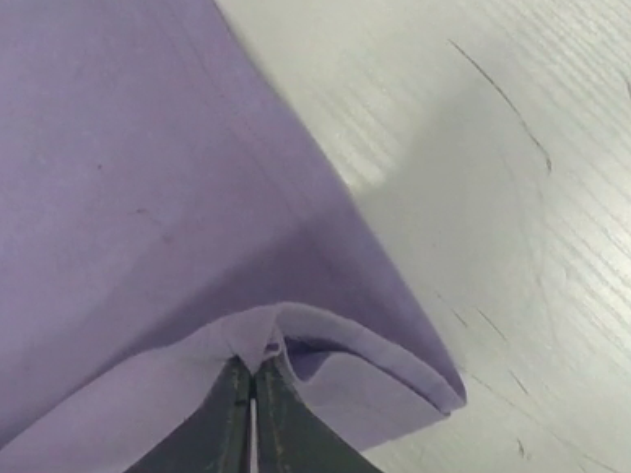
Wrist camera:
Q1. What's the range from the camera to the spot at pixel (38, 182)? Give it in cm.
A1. 24 cm.

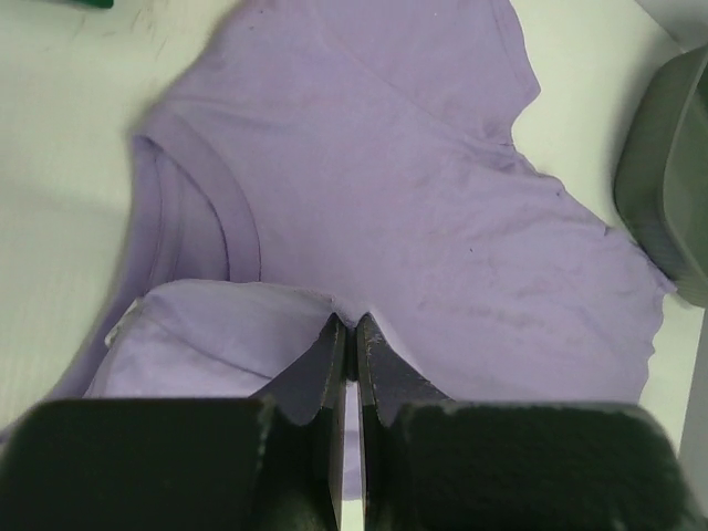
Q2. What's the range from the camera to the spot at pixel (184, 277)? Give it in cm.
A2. 27 cm.

